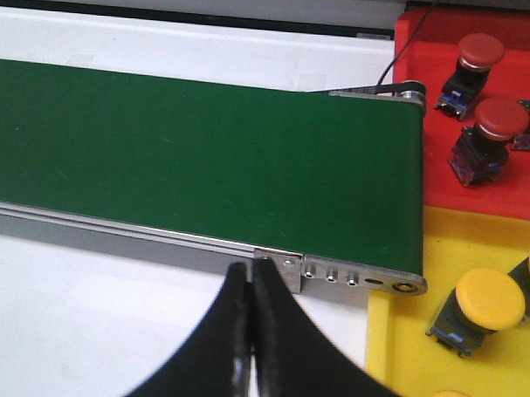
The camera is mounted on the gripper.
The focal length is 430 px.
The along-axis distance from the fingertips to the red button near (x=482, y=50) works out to 29cm.
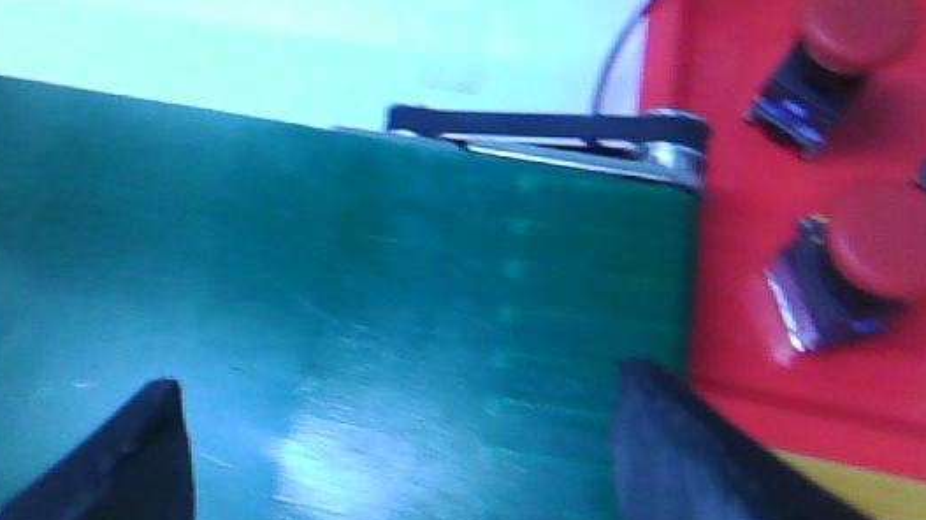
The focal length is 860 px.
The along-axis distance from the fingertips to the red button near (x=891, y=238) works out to 15cm.
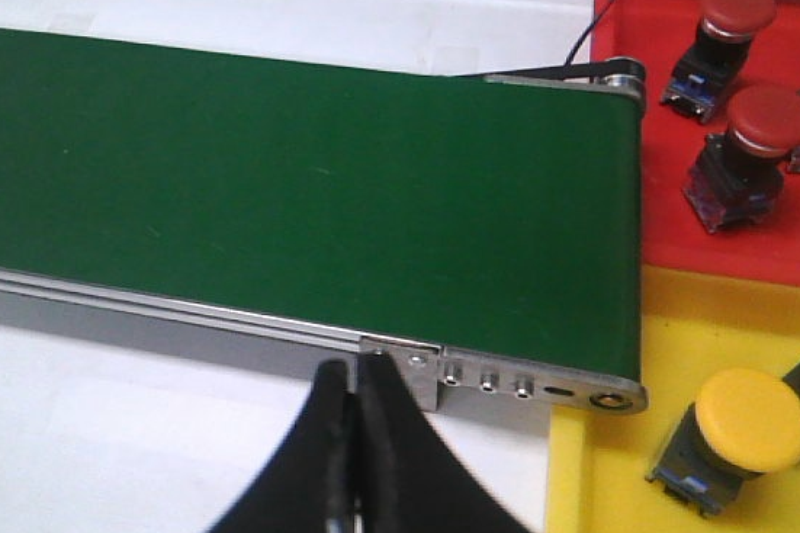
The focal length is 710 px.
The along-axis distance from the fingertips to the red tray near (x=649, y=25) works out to 40cm.
